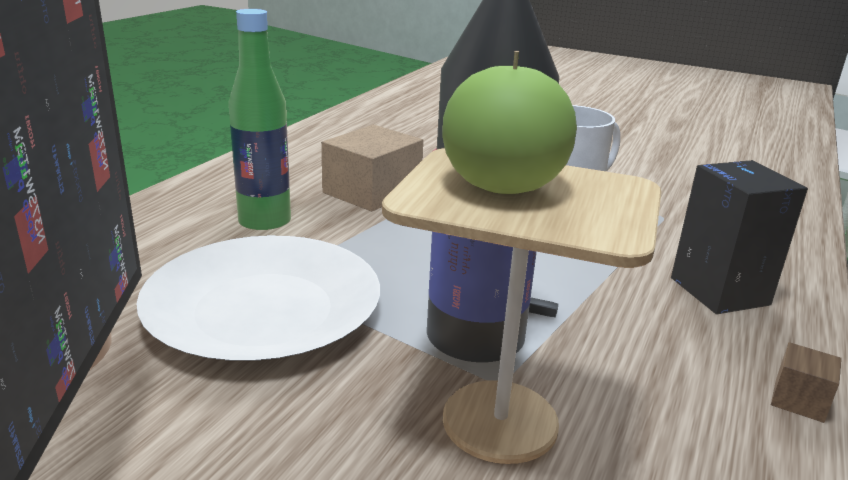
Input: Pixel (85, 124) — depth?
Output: approximately 391 millimetres
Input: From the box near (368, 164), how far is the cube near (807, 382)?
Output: approximately 497 millimetres
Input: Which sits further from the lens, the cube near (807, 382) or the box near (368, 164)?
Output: the box
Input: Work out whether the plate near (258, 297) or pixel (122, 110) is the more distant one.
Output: pixel (122, 110)
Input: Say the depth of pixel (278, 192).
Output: approximately 785 millimetres
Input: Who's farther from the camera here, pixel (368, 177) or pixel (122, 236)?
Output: pixel (368, 177)
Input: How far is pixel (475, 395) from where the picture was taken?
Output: approximately 545 millimetres
